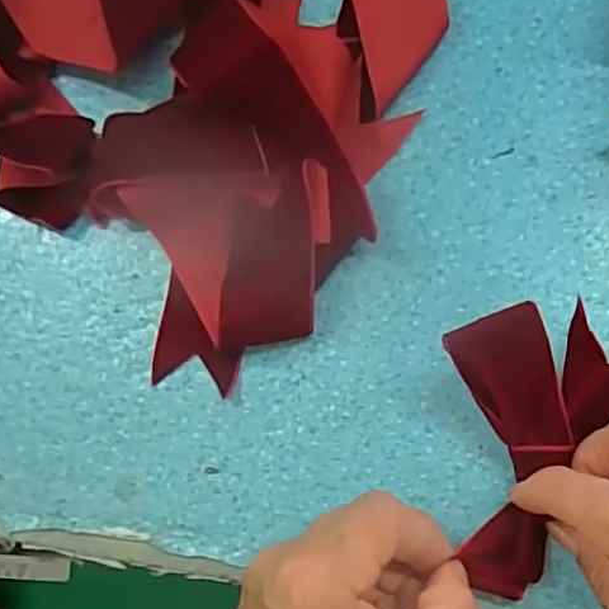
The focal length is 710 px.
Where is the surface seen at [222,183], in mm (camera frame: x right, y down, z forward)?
(-32, -49, 322)

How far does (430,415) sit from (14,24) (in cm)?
25.7

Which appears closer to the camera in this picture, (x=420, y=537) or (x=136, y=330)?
(x=420, y=537)

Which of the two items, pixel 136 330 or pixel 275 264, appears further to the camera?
pixel 136 330

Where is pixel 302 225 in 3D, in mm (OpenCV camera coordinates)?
(1, -31, 304)

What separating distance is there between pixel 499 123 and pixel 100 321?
19.6 cm

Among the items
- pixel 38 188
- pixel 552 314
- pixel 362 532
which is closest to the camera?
pixel 362 532

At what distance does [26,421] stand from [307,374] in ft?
0.425

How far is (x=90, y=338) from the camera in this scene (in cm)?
33.8

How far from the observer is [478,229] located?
300 millimetres

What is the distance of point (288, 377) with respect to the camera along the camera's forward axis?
0.308 m

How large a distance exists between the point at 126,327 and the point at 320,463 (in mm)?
108

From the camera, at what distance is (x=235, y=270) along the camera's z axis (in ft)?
1.000

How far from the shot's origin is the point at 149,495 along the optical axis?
31.2cm

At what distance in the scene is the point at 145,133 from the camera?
0.342 metres

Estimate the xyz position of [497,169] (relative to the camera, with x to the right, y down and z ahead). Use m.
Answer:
(0.084, -0.057, 0.304)

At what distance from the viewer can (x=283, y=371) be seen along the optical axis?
12.17 inches

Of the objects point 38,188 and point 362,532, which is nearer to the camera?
point 362,532

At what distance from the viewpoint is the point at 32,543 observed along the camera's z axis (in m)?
0.322

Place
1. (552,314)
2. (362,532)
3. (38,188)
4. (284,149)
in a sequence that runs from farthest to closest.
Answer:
(38,188) > (284,149) > (552,314) > (362,532)

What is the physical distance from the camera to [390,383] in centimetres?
29.4

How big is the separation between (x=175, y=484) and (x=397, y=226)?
0.480 feet

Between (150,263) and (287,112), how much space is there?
0.301 ft
